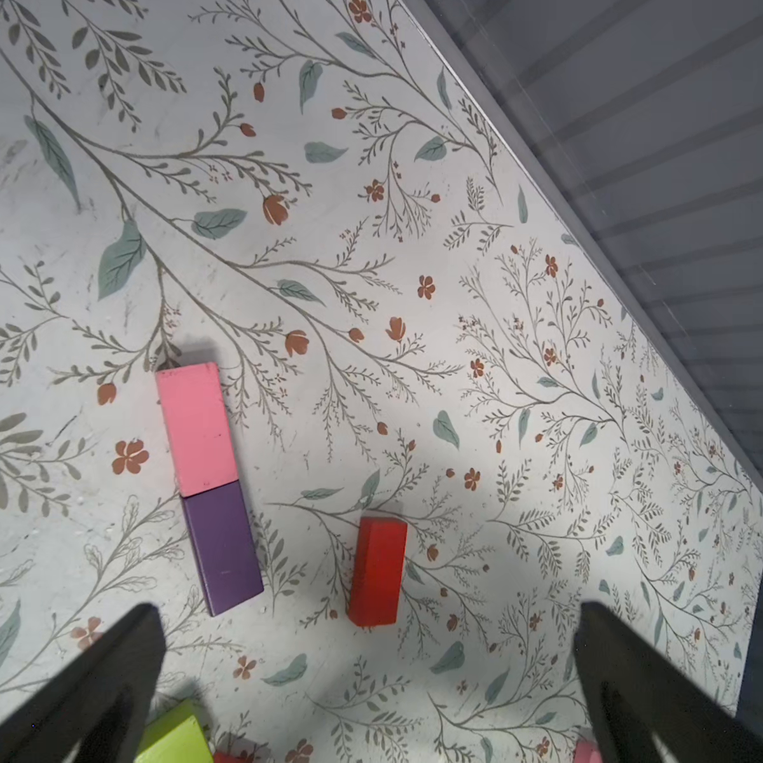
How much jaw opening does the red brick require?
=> 3.3 cm
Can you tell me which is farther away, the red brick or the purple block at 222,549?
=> the red brick
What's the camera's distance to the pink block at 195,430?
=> 21.4 cm
